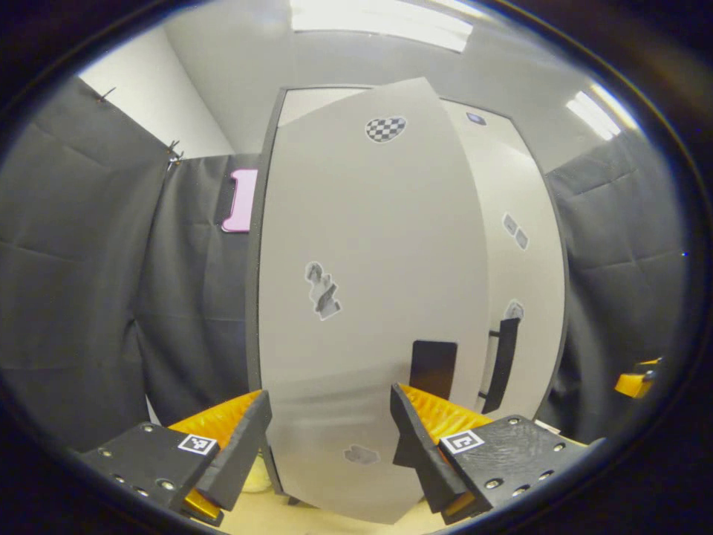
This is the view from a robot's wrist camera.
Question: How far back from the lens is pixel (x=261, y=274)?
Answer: 28.8 cm

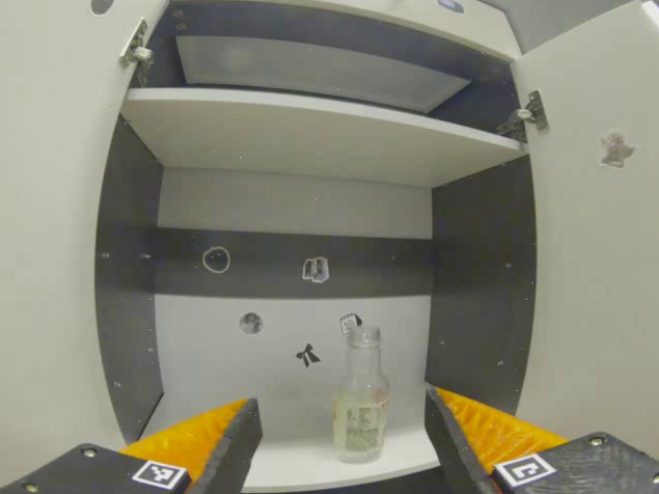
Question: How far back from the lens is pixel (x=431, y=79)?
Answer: 47.2 cm

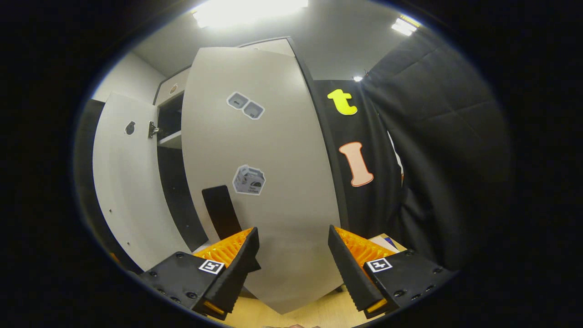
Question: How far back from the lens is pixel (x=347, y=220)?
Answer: 28.9 cm

